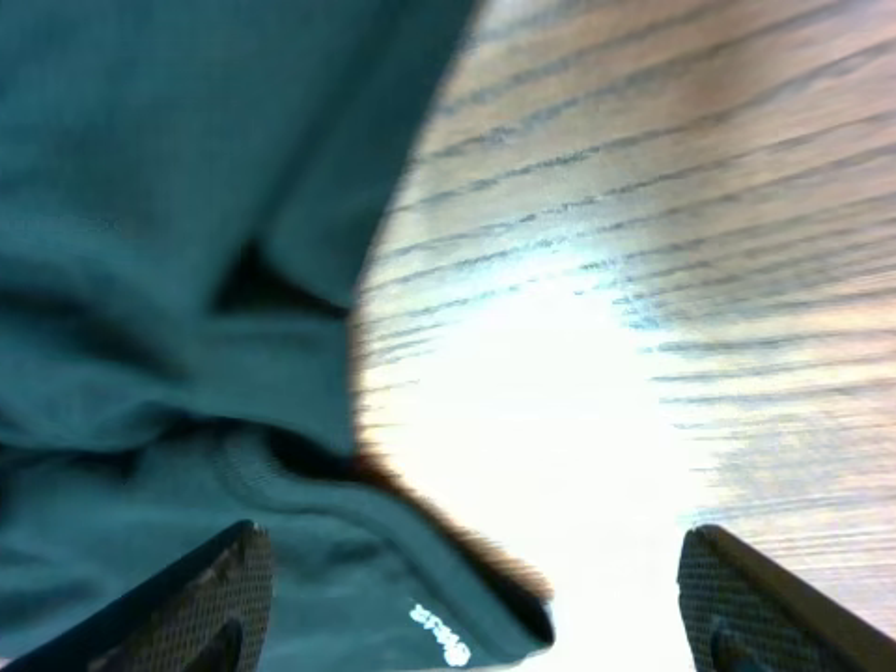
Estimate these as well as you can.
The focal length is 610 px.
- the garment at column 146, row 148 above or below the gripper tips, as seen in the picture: above
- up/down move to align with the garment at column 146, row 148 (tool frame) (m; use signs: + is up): 0.052
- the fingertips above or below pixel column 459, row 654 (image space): above
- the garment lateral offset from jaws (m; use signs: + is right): -0.077
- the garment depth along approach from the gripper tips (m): 0.073
